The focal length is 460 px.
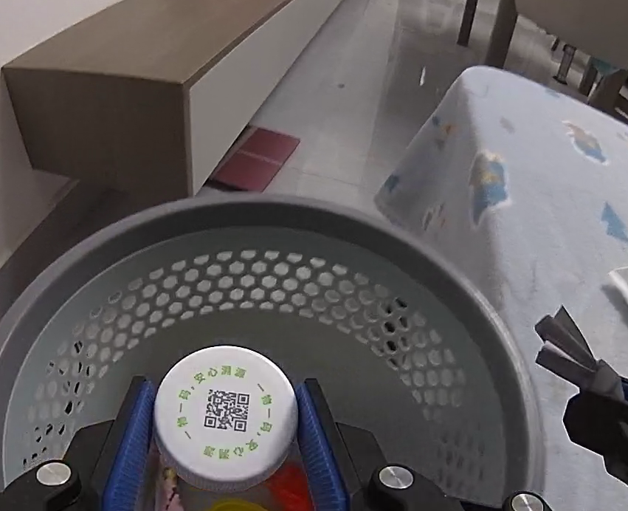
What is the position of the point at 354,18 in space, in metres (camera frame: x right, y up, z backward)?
(0.256, 1.214, -2.110)

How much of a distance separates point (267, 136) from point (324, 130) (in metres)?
0.170

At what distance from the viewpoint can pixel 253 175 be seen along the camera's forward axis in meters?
1.004

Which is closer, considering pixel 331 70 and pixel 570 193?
pixel 570 193

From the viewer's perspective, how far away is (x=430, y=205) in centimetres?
53.0

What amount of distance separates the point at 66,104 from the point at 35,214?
258 mm

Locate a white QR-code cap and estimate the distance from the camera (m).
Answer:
[225, 424], 0.106 m

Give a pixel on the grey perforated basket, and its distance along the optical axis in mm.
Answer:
[440,275], 241 mm

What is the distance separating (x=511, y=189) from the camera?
35.1cm

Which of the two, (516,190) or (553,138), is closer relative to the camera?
(516,190)

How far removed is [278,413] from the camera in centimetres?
11.1

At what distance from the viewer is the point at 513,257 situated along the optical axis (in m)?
0.292

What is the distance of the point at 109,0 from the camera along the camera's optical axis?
0.723 m

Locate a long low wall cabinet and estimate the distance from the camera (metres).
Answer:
(195,63), 0.552 metres

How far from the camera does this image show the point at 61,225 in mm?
781

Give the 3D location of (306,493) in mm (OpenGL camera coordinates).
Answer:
(1, -183, -317)

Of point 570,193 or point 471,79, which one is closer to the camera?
point 570,193

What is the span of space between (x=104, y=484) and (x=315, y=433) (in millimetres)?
47

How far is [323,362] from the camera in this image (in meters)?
0.326
